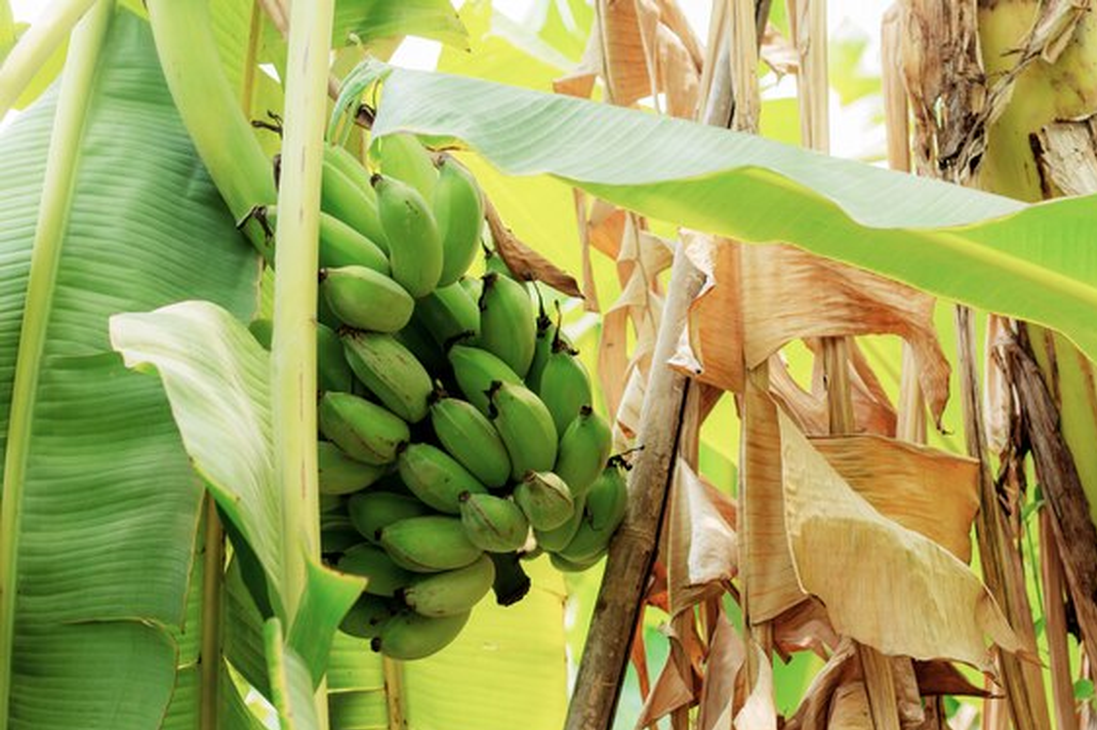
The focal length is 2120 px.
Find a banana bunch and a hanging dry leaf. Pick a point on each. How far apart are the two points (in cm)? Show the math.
Banana bunch: at (442, 408), depth ≈ 216.1 cm
Hanging dry leaf: at (881, 559), depth ≈ 216.1 cm
Gap across the image ≈ 47.4 cm
Depth gap = 216.1 − 216.1 = 0.0 cm
Straight-line distance = √(gap across the image² + depth gap²) = √(47.4² + 0.0²) = 47.4 cm
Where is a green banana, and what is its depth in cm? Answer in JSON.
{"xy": [328, 243], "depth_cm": 215.3}
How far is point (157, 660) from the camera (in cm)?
204.0
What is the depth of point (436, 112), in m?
1.968
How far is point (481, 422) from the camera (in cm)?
216.9
